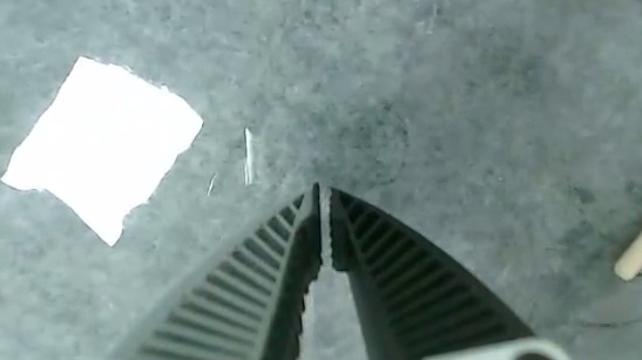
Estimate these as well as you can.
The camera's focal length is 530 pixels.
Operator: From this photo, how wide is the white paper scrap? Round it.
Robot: Approximately 3 cm.
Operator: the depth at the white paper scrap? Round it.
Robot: Approximately 14 cm.
